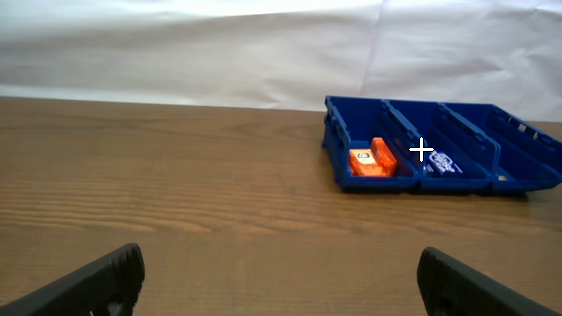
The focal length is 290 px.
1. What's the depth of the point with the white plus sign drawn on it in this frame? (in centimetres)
Around 35.5 centimeters
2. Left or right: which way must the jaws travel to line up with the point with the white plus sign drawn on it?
Right
